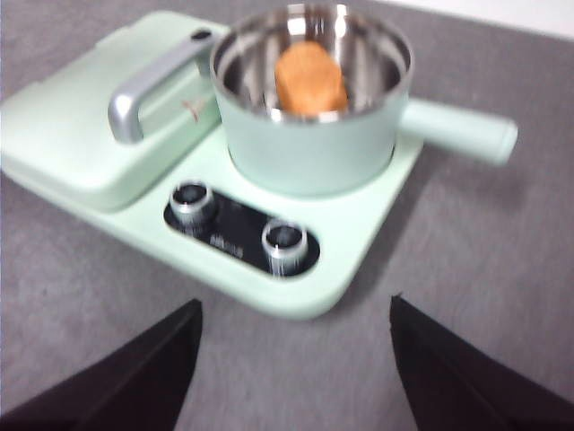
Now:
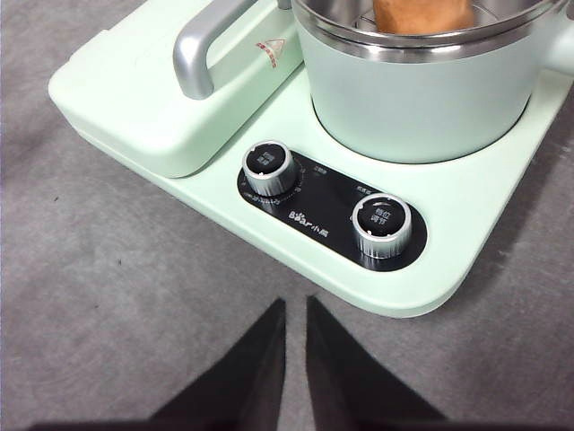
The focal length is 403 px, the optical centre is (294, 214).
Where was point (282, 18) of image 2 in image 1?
[203, 84]
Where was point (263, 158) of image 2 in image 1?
[187, 195]
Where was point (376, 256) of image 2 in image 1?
[281, 270]
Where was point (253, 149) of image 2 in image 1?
[178, 187]
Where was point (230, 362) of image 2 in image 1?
on the gripper
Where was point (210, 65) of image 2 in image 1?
[141, 118]
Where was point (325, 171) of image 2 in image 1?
[239, 204]
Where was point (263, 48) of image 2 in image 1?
[187, 106]
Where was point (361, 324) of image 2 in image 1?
[272, 331]
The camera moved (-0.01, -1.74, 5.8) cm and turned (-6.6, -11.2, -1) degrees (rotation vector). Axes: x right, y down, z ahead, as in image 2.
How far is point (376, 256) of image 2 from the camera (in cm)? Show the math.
Match in image 1: (281, 270)
Lens distortion: small
Corrected for the turn = (281, 270) rotated by (6.6, 11.2, 1) degrees = (360, 224)
Parallax in y = 224 - 256 = -32 px
Pixels from centre = 224 - 214 = 10 px
Depth = (focal length · move down - pixels from centre · move ahead) / parallax = (403 · (-1.74) - 10 · 5.8) / (-32) = (-701.22 - 58) / (-32) = -759.22 / (-32) = 23.7 cm
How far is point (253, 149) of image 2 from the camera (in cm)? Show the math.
Match in image 1: (178, 187)
Lens distortion: small
Corrected for the turn = (178, 187) rotated by (6.6, 11.2, 1) degrees = (260, 140)
Parallax in y = 140 - 149 = -9 px, too small to triangulate
Depth ≈ 26.8 cm
